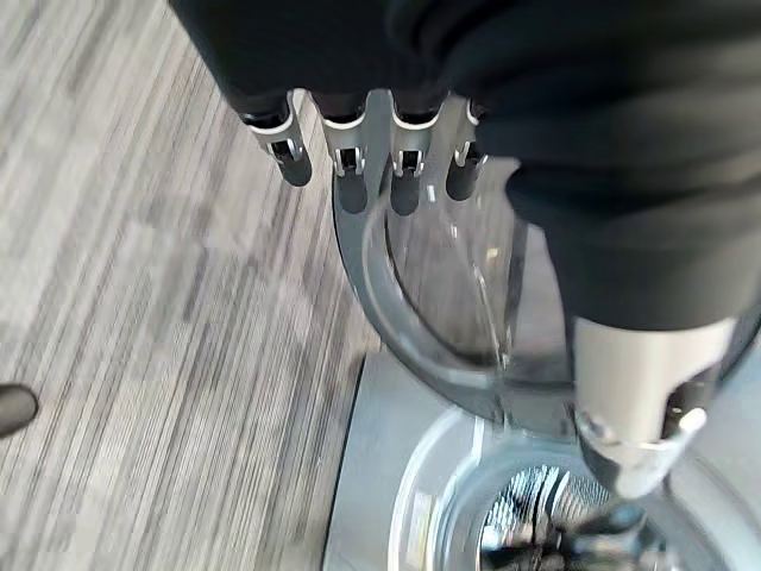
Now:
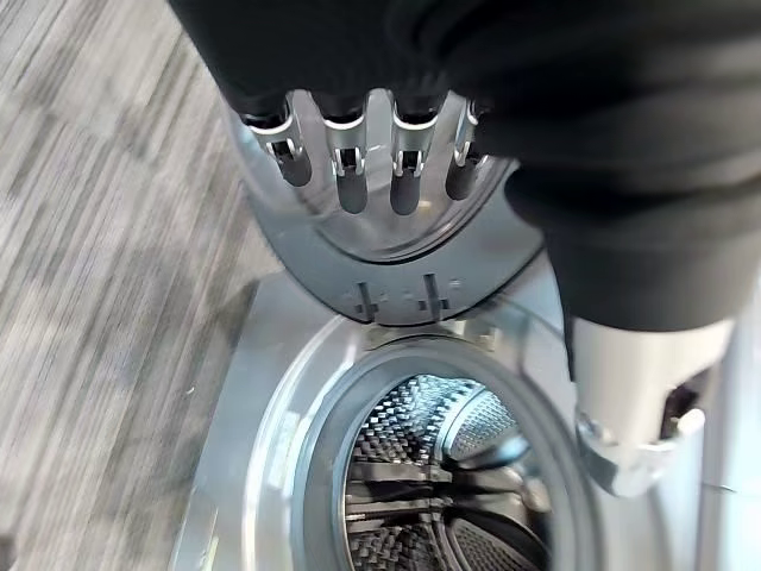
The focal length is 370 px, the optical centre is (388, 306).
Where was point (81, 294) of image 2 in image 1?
[235, 392]
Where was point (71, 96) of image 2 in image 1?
[216, 230]
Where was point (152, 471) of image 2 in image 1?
[294, 538]
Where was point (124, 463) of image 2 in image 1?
[273, 533]
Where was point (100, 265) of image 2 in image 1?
[247, 365]
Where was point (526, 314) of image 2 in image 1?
hidden
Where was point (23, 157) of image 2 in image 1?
[187, 288]
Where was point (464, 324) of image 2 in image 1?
hidden
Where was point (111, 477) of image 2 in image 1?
[264, 546]
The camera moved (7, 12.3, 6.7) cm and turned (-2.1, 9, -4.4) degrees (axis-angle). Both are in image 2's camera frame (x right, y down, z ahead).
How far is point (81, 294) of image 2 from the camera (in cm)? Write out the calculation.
In image 1: (235, 392)
Lens distortion: small
Corrected for the turn = (235, 392) rotated by (2.1, -9, 4.4) degrees = (157, 369)
Disparity in x = 157 − 81 = 76 px
Pixels from centre = 157 − 388 = -231 px
Depth = (focal length × move right − pixels from centre × move ahead) ÷ disparity = (370 × 7 − (-231) × 6.7) ÷ 76 = (2590 − (-1547.7)) ÷ 76 = 4137.7 ÷ 76 = 54.4 cm
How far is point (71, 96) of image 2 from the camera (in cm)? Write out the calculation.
In image 1: (216, 230)
Lens distortion: small
Corrected for the turn = (216, 230) rotated by (2.1, -9, 4.4) degrees = (145, 191)
Disparity in y = 191 − 96 = 95 px
Pixels from centre = 191 − 306 = -115 px
Depth = (focal length × move down − pixels from centre × move ahead) ÷ disparity = (370 × 12.3 − (-115) × 6.7) ÷ 95 = (4551 − (-770.5)) ÷ 95 = 5321.5 ÷ 95 = 56.0 cm
